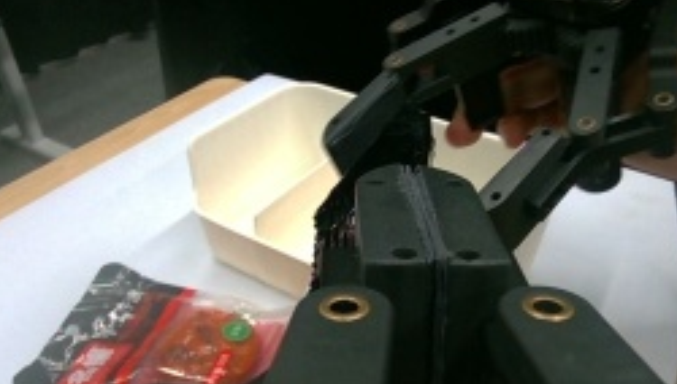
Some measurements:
The distance from the camera to the surface at column 670, row 293 is 40 cm.
The surface at column 242, row 323 lies at roughly 37 cm from the camera.
The depth of the surface at column 169, row 141 is 60 cm.
Between the surface at column 131, row 101 and the surface at column 523, row 317, the greater distance from the camera belongs to the surface at column 131, row 101.
Looking through the camera, the surface at column 672, row 66 is about 18 cm away.
From the viewpoint of this photo, the surface at column 434, row 317 is 8 cm away.
